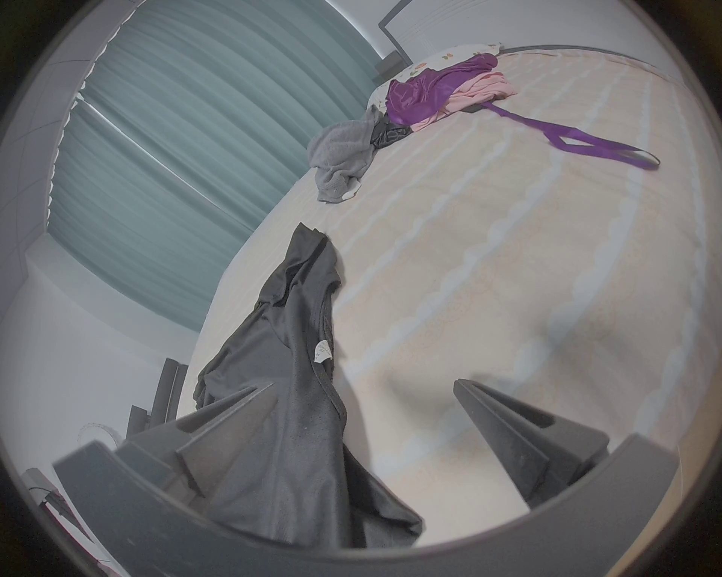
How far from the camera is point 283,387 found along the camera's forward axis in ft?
0.644

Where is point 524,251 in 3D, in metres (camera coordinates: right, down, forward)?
(0.115, -0.026, 0.110)

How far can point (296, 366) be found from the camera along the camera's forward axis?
15.2 cm

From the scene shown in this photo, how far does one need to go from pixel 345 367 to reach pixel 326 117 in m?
1.626

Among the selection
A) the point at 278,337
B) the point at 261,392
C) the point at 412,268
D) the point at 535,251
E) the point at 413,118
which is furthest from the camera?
the point at 413,118

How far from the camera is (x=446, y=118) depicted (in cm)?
28.7

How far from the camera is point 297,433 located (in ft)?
0.387

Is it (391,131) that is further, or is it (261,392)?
(391,131)

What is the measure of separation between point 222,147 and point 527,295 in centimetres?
175.7

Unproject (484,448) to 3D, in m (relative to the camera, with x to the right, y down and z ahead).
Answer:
(0.066, 0.086, 0.075)

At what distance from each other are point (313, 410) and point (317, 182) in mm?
394

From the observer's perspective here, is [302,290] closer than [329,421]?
No

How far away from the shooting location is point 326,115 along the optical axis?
1.098 meters

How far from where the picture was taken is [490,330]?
10.6 centimetres

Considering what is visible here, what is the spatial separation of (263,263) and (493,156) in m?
0.567

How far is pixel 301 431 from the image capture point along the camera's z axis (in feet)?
0.388

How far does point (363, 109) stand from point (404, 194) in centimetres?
150.0

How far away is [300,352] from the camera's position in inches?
6.38

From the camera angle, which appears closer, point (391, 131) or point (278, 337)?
point (278, 337)

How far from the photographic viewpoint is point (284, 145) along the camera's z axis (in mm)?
1164

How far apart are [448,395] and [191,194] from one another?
1.901 metres

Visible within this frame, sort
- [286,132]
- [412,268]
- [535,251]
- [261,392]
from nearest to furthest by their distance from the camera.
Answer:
[261,392] < [535,251] < [412,268] < [286,132]

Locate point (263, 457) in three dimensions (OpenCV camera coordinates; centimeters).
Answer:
(-10.4, 18.2, 15.5)
